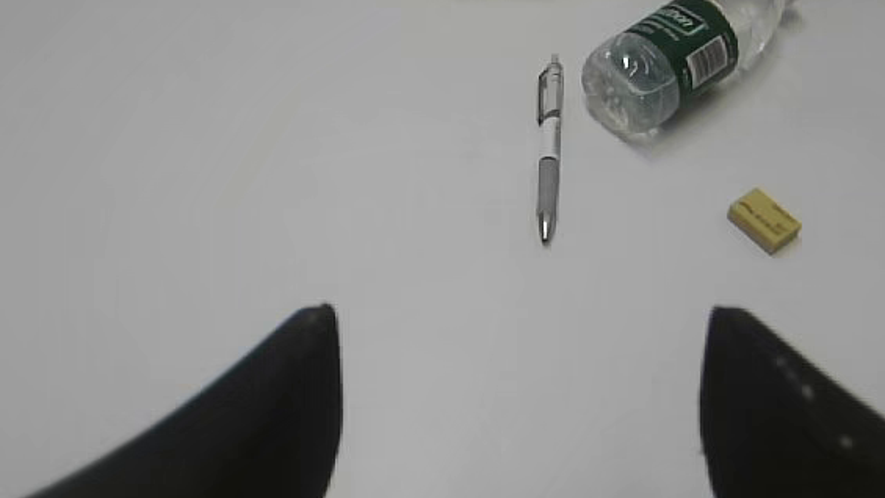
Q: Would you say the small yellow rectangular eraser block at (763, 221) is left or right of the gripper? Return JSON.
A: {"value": "right"}
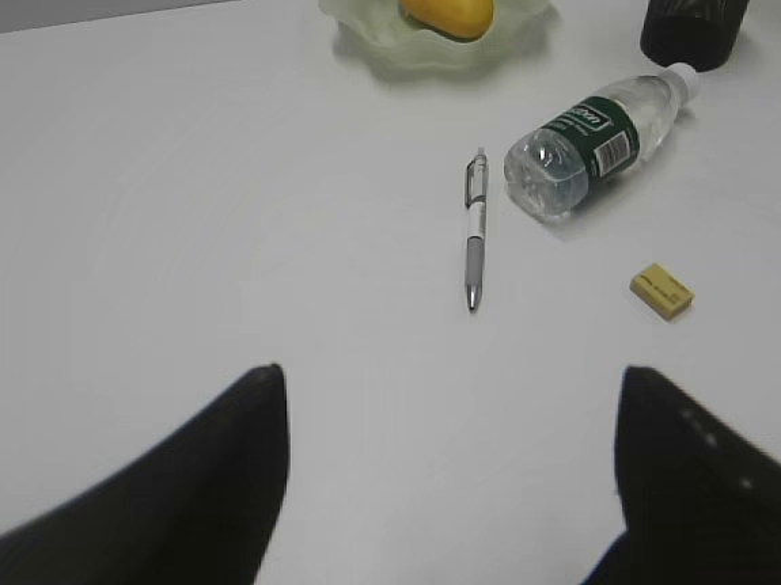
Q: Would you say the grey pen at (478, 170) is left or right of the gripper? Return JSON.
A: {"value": "right"}
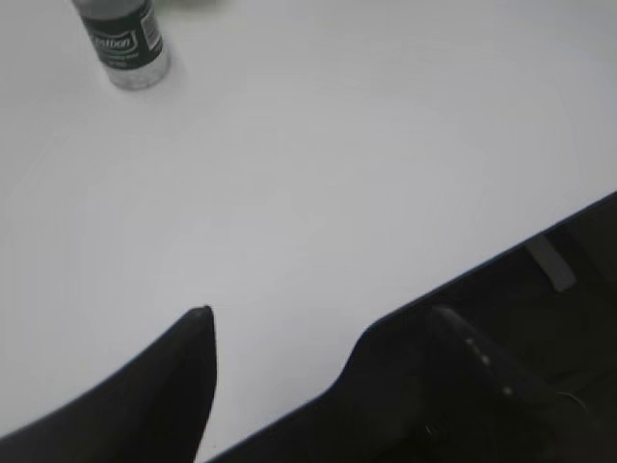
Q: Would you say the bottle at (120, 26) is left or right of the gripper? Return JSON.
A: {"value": "left"}
